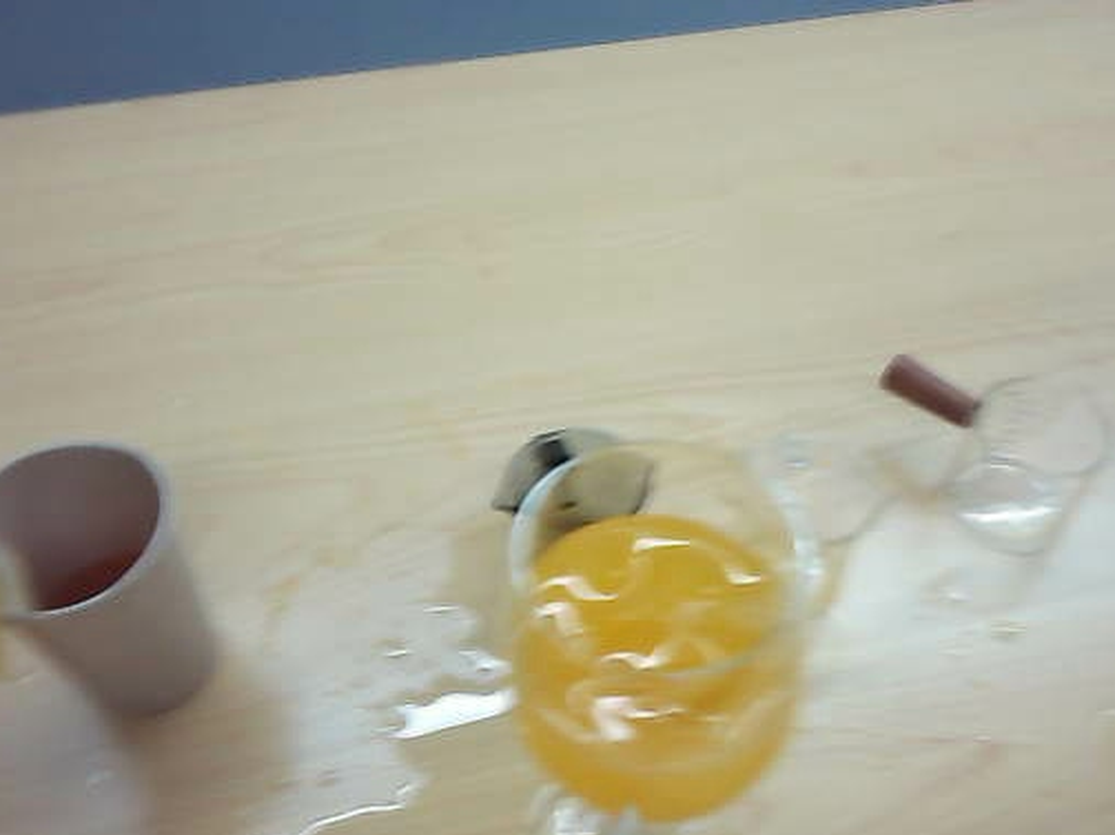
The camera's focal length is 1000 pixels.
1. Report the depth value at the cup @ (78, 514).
The depth is 38.6 centimeters.
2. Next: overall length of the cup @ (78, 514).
Somewhere around 10.6 centimeters.
